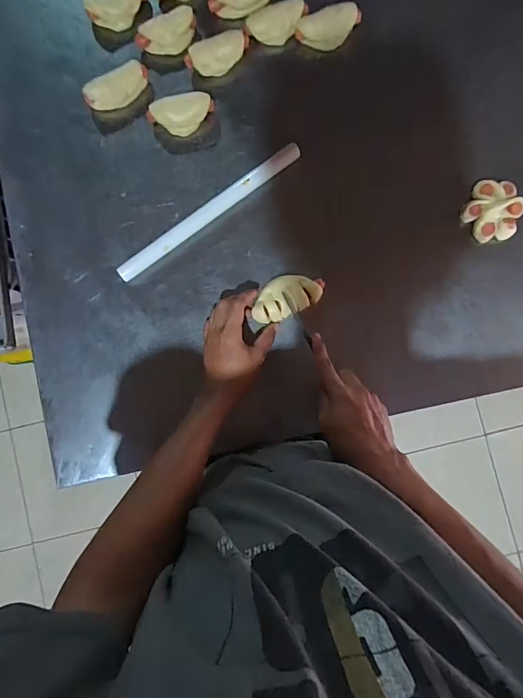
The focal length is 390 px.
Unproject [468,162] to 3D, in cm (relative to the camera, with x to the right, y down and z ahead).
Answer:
(29.2, -26.3, 55.7)

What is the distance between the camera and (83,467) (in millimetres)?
538

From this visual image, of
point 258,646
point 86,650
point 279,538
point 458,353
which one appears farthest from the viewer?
point 458,353

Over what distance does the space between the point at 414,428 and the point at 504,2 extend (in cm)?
116.1

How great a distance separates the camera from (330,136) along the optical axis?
0.558 meters

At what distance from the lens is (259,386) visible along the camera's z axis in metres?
0.584

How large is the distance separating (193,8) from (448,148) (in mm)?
414

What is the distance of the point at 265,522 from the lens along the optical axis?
33.7cm

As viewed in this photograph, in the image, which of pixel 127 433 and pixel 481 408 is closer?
pixel 127 433

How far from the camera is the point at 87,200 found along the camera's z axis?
55.2 centimetres

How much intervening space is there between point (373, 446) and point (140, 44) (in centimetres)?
62.9

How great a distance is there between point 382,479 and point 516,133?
0.513m

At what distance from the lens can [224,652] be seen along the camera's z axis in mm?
214

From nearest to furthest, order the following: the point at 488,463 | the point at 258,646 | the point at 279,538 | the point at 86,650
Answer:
1. the point at 258,646
2. the point at 86,650
3. the point at 279,538
4. the point at 488,463

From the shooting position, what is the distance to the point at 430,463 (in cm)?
140.3

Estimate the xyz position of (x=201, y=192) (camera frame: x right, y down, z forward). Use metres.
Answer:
(-0.086, -0.225, 0.568)

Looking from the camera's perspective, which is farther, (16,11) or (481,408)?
(481,408)

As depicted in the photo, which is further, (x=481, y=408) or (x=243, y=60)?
(x=481, y=408)

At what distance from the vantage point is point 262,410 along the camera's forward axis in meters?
0.586

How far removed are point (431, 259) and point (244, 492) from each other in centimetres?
39.2

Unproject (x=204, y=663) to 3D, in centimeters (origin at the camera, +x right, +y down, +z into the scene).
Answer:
(-3.0, 16.6, 20.9)

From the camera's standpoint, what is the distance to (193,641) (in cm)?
22.8

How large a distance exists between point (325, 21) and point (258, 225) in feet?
0.985
